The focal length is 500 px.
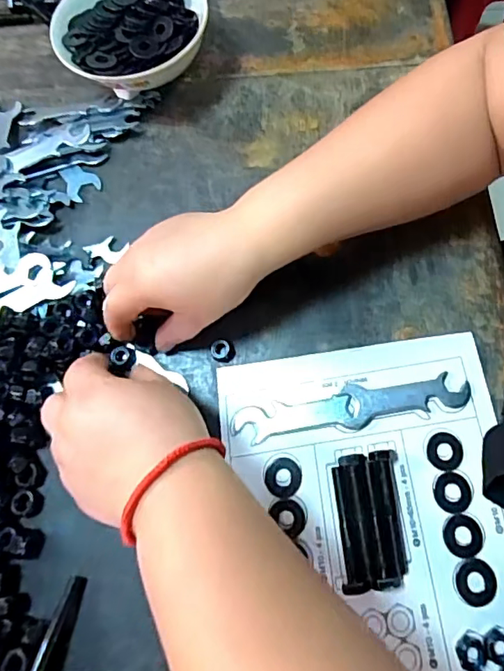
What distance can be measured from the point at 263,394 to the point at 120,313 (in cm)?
11.7

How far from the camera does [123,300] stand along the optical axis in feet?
1.142

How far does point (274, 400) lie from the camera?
0.383 metres

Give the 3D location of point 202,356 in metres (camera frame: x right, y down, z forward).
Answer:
(-0.036, 0.012, 0.403)

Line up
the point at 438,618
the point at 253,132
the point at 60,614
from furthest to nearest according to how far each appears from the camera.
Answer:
the point at 253,132 → the point at 60,614 → the point at 438,618

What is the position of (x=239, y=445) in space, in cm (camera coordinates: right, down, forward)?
(-0.7, 7.3, 38.0)

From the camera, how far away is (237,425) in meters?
0.384

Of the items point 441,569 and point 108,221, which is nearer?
point 441,569

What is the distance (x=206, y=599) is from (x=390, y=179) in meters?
0.246

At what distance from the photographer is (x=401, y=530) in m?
0.350

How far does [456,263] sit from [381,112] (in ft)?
0.474

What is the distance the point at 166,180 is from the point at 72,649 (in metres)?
0.335

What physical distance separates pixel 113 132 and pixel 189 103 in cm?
7.6

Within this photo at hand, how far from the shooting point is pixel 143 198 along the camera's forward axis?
0.446 meters

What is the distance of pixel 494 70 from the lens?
0.937 ft

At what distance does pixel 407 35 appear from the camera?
1.420 feet

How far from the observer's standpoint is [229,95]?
45.3 centimetres

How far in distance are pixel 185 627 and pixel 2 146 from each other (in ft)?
1.339

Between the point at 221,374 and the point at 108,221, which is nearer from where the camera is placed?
the point at 221,374

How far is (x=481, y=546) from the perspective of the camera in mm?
340

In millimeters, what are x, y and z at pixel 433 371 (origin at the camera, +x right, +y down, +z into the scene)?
(133, 25, 365)

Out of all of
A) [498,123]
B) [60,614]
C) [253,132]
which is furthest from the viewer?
[253,132]
